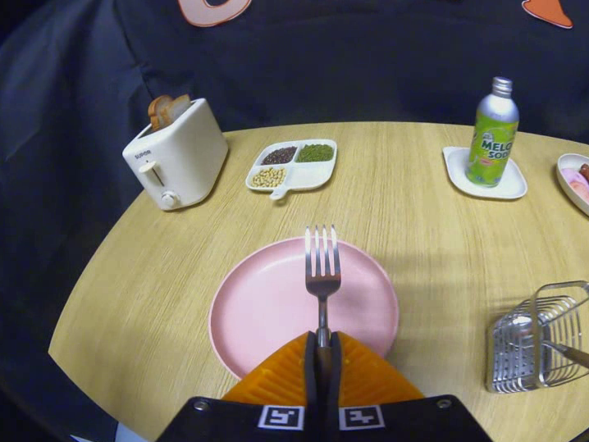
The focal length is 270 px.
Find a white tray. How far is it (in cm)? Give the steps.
Location: (294, 164)
Edges: (245, 179), (336, 156)
Size in the image = √((336 - 245)² + (179 - 156)²) = 94 px
Physical size ≈ 16.6 cm
Depth = focal length × physical size / size in the image = 270 × 16.6 / 94 = 47.7 cm
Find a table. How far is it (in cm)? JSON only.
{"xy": [417, 223], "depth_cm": 33.9}
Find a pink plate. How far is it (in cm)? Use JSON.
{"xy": [261, 305], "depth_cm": 27.8}
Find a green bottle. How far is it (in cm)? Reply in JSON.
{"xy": [493, 134], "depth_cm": 28.1}
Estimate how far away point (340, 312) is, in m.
0.26
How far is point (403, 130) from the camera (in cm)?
51.8
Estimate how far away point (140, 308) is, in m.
0.30
